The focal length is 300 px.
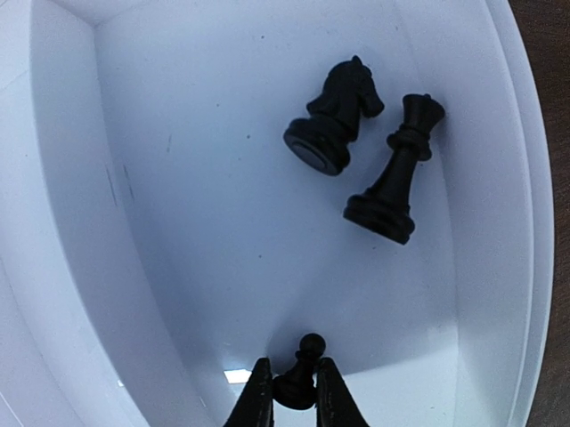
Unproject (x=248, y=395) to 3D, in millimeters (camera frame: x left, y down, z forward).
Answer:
(11, 48, 69)

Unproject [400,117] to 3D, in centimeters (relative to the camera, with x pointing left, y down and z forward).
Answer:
(-3.2, -2.7, 8.0)

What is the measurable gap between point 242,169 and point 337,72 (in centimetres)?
3.7

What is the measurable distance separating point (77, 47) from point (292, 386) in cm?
12.3

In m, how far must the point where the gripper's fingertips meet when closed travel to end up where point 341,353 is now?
0.017

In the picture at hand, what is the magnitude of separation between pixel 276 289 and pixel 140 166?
5.6 cm

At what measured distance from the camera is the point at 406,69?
0.256 ft

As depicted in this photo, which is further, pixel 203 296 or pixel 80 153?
pixel 203 296

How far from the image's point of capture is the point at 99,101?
0.079 metres

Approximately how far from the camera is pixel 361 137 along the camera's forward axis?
0.267 ft

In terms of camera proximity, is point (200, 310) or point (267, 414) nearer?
point (267, 414)

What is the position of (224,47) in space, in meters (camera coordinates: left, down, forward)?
(0.019, -0.048, 0.078)

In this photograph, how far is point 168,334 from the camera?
0.303ft

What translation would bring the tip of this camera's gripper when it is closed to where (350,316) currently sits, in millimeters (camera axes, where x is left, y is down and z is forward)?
(-17, -21, -2)

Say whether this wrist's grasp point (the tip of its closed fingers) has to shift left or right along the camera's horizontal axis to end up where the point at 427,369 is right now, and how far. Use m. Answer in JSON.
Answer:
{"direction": "right", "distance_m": 0.049}

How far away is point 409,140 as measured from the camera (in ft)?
0.232

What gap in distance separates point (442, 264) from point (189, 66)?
0.324 feet

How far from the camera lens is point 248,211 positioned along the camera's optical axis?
85mm

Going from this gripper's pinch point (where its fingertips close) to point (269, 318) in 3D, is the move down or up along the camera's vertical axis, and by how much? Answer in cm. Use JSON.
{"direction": "up", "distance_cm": 2.1}

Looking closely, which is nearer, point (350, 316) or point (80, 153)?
point (80, 153)

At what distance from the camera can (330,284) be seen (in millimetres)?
88

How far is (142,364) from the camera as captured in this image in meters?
0.072

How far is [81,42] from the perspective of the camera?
2.72 inches

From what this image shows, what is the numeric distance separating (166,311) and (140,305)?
0.038 feet

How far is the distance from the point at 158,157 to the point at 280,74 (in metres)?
0.043
